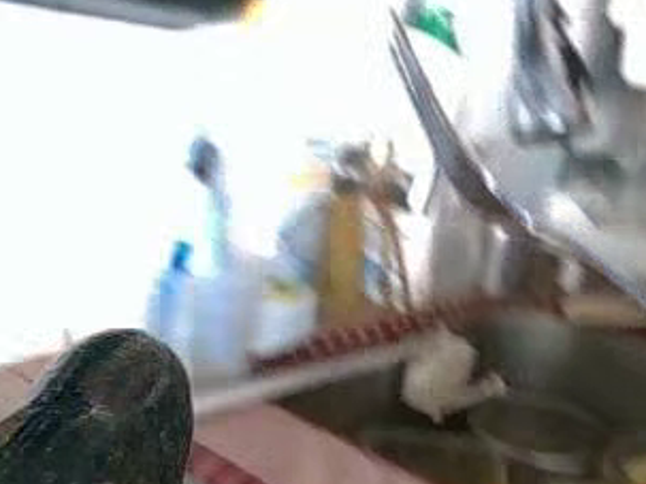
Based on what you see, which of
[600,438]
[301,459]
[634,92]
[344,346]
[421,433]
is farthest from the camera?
[634,92]

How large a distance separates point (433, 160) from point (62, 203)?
0.298 metres

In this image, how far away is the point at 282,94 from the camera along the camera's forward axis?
563mm

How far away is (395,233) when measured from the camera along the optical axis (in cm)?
71.4

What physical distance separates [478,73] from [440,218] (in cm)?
18.2

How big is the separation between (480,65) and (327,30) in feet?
0.755

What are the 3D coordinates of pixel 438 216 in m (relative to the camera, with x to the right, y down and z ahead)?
(0.098, -0.020, 0.729)

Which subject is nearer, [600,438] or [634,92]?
[600,438]

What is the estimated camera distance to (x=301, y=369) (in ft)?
1.892

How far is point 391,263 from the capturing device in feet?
2.366

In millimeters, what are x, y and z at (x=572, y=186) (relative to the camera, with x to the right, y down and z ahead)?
(257, -56, 875)

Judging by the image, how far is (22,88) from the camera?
19.82 inches

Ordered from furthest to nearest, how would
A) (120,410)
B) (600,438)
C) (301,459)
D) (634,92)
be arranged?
(634,92), (600,438), (301,459), (120,410)

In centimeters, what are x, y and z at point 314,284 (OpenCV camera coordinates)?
(-0.6, 3.2, 61.9)

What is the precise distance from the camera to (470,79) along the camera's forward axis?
2.710 feet

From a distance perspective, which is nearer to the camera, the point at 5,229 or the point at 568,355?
the point at 5,229

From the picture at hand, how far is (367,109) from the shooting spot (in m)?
0.716

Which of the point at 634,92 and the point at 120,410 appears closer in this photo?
the point at 120,410

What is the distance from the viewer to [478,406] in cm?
76.8

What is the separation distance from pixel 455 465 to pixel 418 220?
202 mm

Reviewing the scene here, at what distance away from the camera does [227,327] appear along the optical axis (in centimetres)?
51.1

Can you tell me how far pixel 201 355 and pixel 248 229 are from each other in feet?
0.335

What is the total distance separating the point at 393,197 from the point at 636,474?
293 mm
